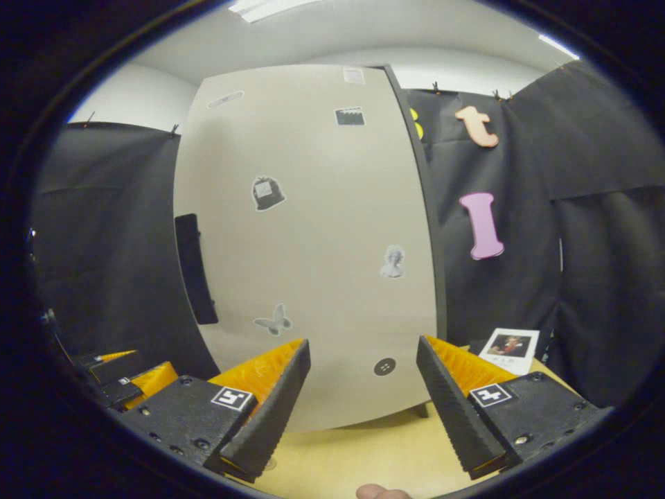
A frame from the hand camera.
farther item, pixel 487,312 vs pixel 312,197 = pixel 487,312
pixel 303,232 camera distance = 24.9 cm
which nearer pixel 497,131 vs pixel 343,290 = pixel 343,290
